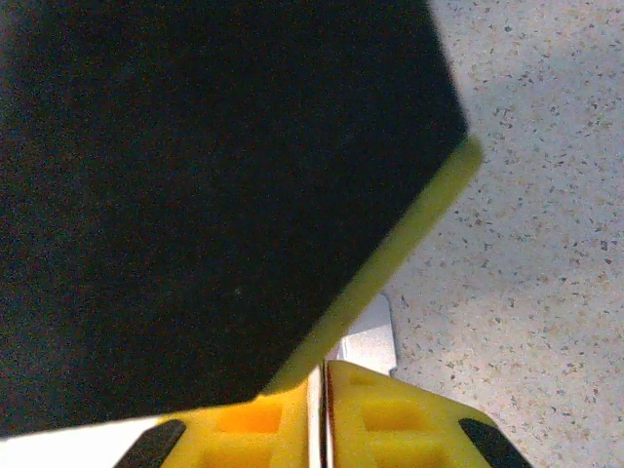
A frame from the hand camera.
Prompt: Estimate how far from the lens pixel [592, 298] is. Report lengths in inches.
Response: 7.1 in

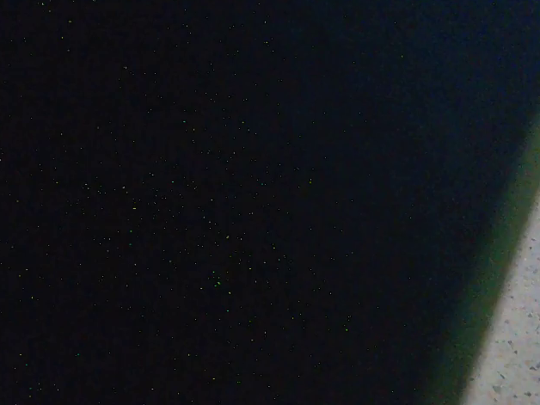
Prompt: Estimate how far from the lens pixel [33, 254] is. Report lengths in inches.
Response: 0.7 in

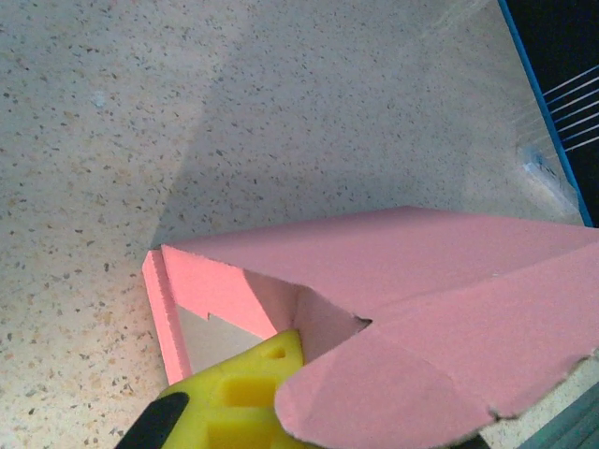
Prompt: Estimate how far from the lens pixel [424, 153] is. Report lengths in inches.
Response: 14.3 in

